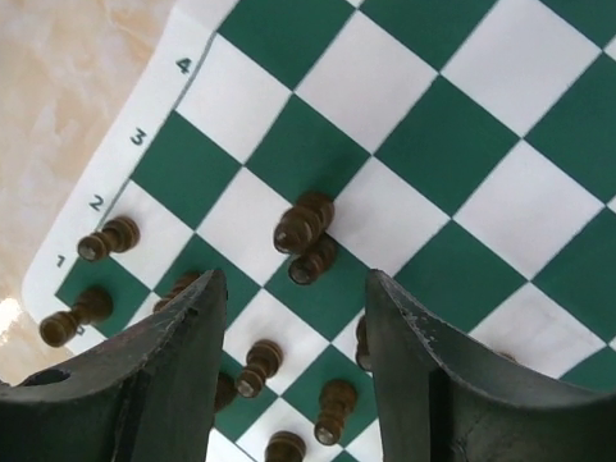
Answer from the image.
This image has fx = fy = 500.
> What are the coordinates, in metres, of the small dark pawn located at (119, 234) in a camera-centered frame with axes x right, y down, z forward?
(-0.080, 0.009, 0.212)
